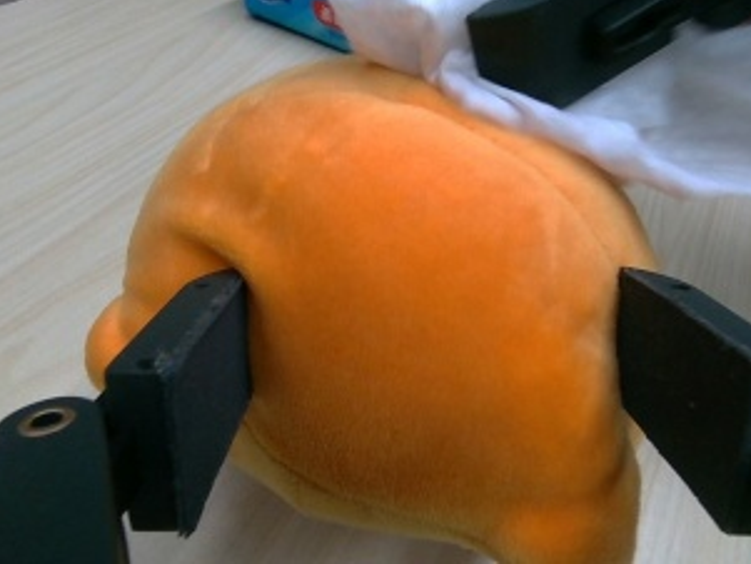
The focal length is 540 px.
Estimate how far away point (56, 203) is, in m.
0.230
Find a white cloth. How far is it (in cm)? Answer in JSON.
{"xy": [704, 123], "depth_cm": 10.7}
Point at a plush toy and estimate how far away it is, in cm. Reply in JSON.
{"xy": [425, 238], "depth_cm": 7.9}
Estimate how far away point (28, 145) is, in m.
0.255
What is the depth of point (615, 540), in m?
0.082
